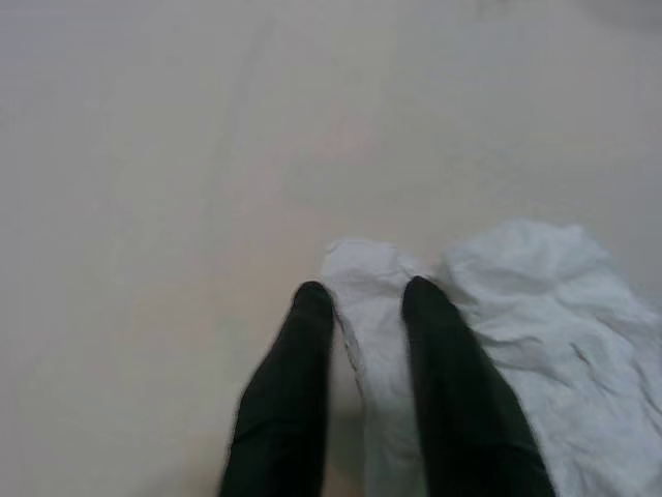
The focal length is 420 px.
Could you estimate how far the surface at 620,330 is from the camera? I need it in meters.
0.089 meters
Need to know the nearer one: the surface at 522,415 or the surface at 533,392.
The surface at 522,415
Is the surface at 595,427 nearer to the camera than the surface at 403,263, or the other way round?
The surface at 595,427
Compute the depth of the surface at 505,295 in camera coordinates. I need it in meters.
0.092 meters
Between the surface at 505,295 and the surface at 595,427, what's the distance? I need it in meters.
0.030 meters
